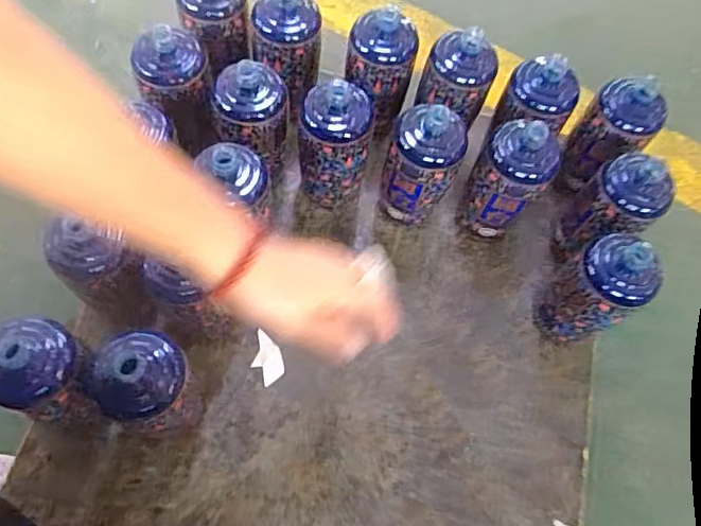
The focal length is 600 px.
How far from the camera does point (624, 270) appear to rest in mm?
594

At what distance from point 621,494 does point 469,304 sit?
0.33 meters

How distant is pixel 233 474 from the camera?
62.5 cm

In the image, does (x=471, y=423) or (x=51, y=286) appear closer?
(x=471, y=423)

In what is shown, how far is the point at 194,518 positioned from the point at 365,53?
0.55 meters

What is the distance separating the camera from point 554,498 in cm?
66.3

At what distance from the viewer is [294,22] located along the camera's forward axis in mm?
686

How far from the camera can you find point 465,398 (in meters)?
0.69

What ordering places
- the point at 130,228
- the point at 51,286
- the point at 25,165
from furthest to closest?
1. the point at 51,286
2. the point at 130,228
3. the point at 25,165

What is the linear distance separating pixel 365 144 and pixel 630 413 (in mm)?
514

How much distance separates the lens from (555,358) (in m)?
0.73

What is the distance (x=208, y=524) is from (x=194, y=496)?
0.103 ft

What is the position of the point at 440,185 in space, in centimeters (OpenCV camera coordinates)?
(10.1, -8.7, 66.7)

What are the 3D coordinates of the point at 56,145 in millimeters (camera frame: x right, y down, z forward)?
(-157, -63, 320)

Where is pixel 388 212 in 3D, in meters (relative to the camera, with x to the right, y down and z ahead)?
(0.048, -0.063, 0.752)

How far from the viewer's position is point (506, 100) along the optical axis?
69.8cm

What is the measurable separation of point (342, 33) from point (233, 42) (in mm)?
384

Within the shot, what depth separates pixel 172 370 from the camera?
0.54 metres

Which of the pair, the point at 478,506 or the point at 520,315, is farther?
the point at 520,315

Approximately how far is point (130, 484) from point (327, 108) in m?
0.44

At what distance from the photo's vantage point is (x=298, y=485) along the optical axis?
626mm

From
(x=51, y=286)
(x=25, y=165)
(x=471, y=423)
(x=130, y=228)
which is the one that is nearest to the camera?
(x=25, y=165)

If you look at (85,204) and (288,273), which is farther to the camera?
(288,273)
